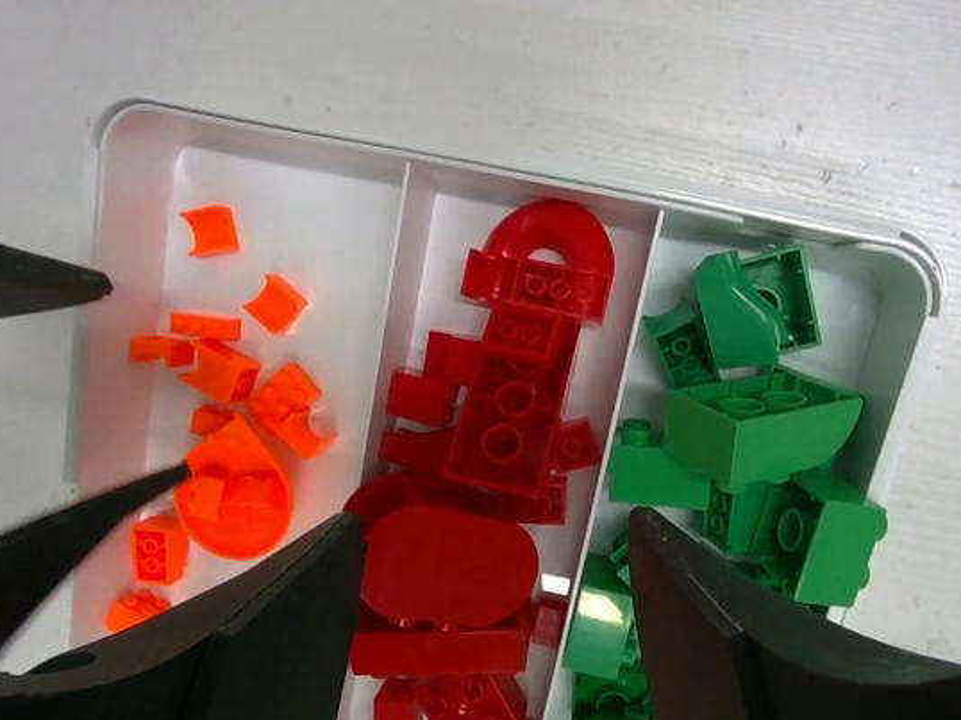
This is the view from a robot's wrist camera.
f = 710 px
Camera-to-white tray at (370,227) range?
approx. 25.5 cm
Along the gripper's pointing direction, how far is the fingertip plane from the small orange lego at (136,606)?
approx. 4.9 cm
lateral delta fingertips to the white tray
left: 4.8 cm
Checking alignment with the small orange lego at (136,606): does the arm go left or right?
left
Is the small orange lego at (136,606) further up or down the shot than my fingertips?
down
